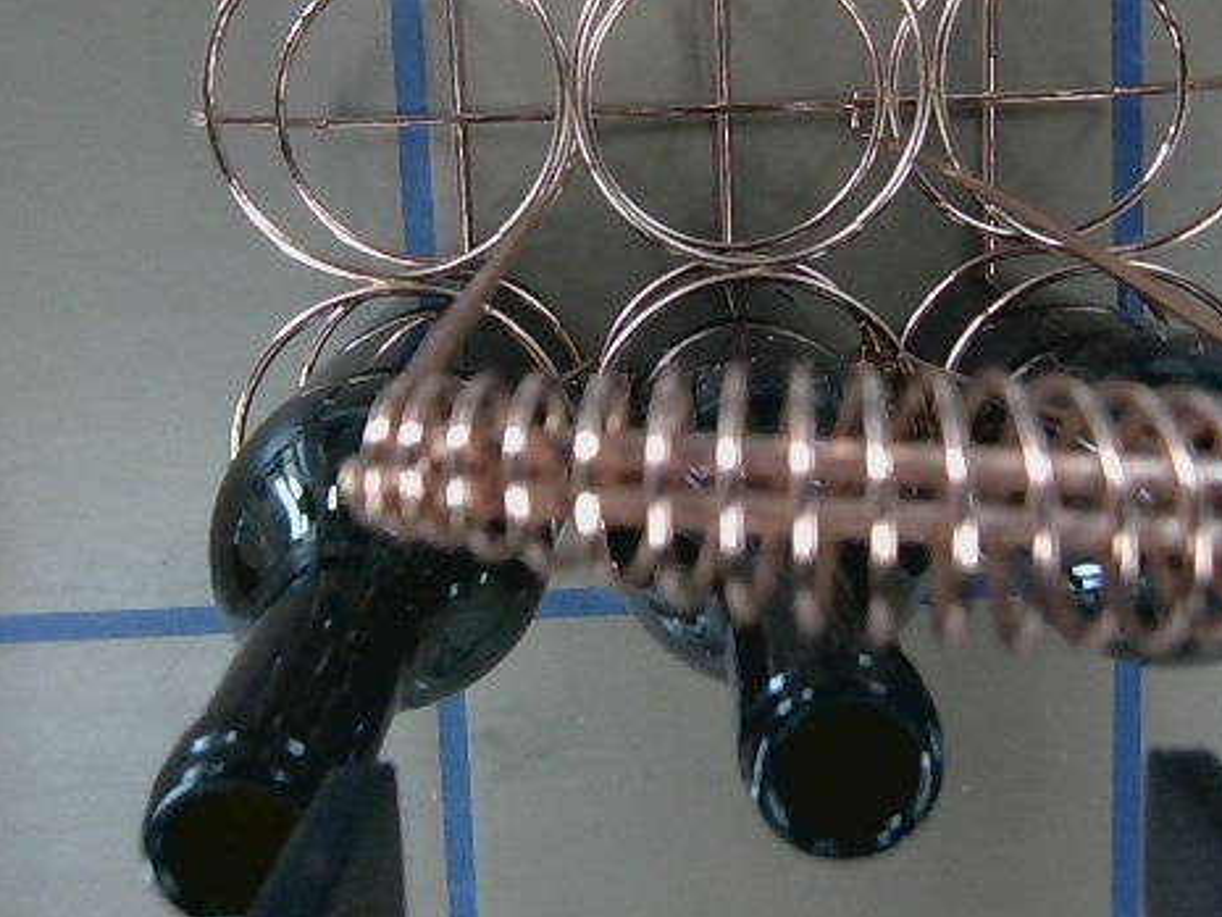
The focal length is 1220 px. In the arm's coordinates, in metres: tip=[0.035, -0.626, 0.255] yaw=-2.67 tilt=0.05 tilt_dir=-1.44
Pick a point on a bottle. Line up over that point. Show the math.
Bottle: pixel (361, 624)
Where the gripper would land: (759, 759)
Gap right in the image ≈ -0.060 m
Gap up in the image ≈ 0.012 m
Image right, in the arm's axes = (cos(yaw), sin(yaw)) = (cos(-2.67), sin(-2.67)) = (-0.891, -0.454)
Image up, in the arm's axes = (-sin(yaw), cos(yaw)) = (0.454, -0.891)
Move = gap right * image right + gap up * image up = -0.060 * (-0.891, -0.454) + 0.012 * (0.454, -0.891) = (0.059, 0.017) m
Target = tip + move = (0.035, -0.626) + (0.059, 0.017) = (0.094, -0.609) m
Distance to move = sqrt(0.059^2 + 0.017^2) = 0.061 m
Already lined up (within 0.02 m)? 0.061 >= 0.02, so no
